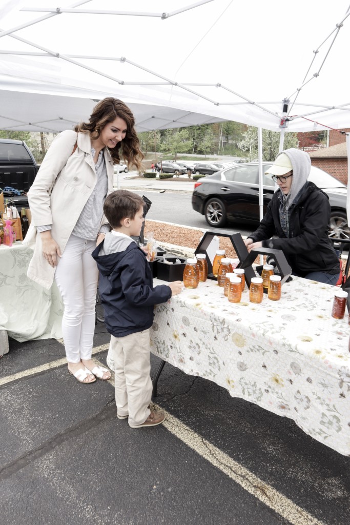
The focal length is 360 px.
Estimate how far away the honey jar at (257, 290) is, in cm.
201.6
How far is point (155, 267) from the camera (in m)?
2.434
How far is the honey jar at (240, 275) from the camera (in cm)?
207.8
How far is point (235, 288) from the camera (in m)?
1.990
